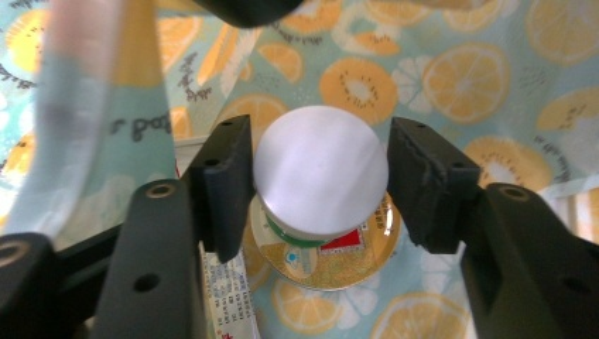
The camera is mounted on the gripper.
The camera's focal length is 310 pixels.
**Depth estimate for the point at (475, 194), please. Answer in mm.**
74 mm

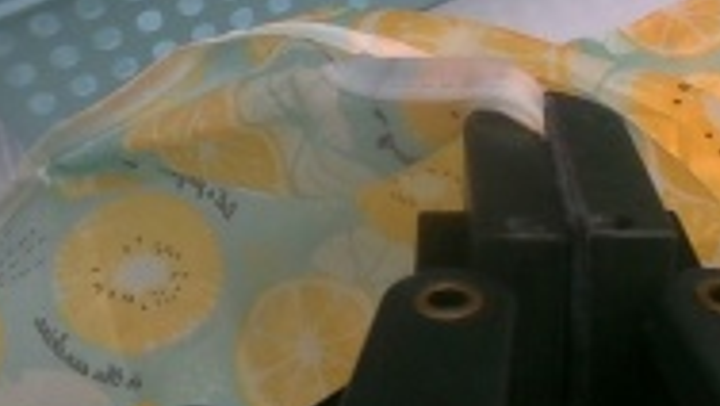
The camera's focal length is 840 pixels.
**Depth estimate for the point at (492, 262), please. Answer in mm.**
80 mm

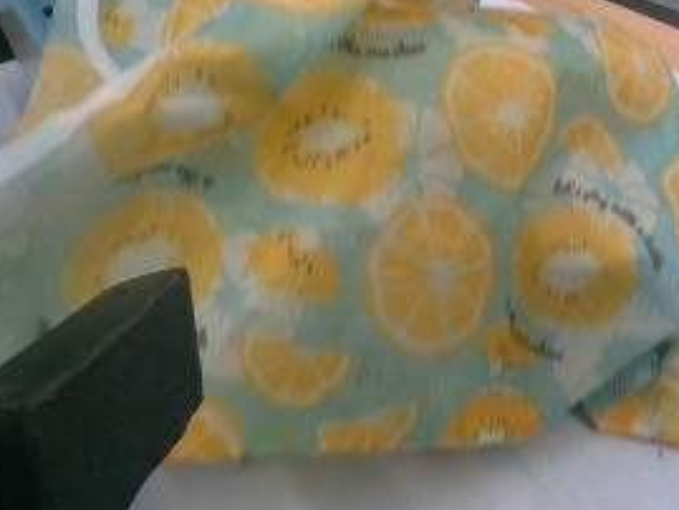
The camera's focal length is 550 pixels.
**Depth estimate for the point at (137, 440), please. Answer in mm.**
74 mm

